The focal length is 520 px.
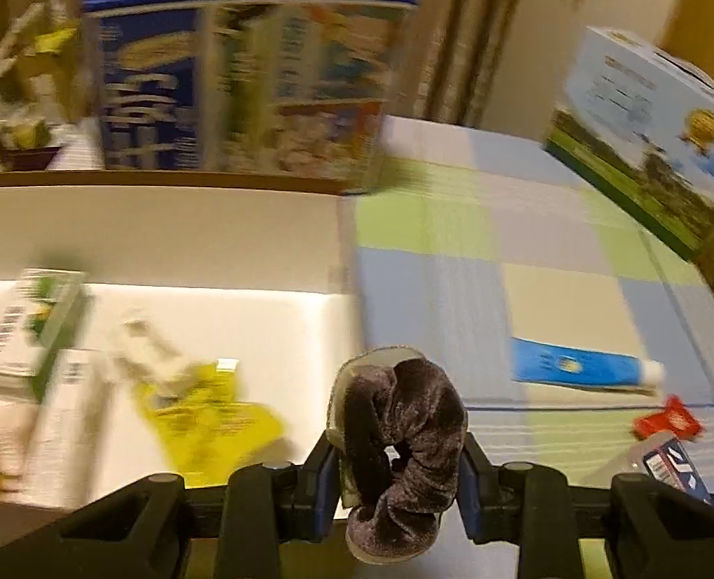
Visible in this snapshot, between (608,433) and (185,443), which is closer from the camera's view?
(185,443)

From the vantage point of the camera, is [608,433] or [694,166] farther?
[694,166]

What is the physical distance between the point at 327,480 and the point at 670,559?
0.261 ft

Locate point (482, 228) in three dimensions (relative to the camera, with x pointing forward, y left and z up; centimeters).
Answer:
(55.5, -13.6, 6.8)

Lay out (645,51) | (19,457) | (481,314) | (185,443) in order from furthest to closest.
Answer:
(645,51)
(481,314)
(185,443)
(19,457)

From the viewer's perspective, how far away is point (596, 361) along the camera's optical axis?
0.425 meters

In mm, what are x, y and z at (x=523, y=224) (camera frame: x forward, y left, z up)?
(576, -191, 77)

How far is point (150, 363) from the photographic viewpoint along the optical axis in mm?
340

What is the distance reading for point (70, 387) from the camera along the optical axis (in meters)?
0.305

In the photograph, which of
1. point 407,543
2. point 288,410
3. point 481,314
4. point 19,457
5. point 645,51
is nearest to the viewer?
point 407,543

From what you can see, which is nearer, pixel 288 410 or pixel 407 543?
pixel 407 543

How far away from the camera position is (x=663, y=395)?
42.4cm

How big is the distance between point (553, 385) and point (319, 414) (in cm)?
20.1

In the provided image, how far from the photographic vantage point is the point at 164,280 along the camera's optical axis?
421 mm

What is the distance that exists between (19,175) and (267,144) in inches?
8.87

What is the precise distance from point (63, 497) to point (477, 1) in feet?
4.790

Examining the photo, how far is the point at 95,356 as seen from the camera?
12.81 inches

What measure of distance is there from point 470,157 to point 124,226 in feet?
1.483

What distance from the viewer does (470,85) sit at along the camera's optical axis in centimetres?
149.0

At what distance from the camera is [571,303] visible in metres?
0.493

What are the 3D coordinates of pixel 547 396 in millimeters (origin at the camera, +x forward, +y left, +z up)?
(409, -158, -89)

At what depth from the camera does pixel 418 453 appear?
129mm

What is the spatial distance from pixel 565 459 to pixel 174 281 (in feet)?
1.147
